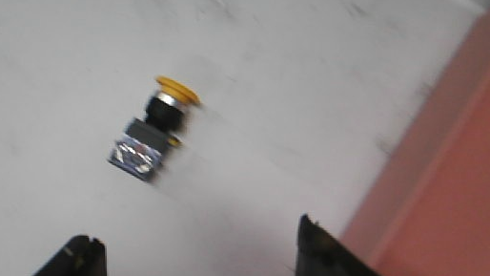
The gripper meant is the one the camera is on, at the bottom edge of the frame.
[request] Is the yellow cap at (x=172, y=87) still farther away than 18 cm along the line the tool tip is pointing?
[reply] Yes
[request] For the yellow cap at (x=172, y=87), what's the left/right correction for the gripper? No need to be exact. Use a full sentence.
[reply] The lateral shift required before the jaws line up with the yellow cap at (x=172, y=87) is 2 cm left.
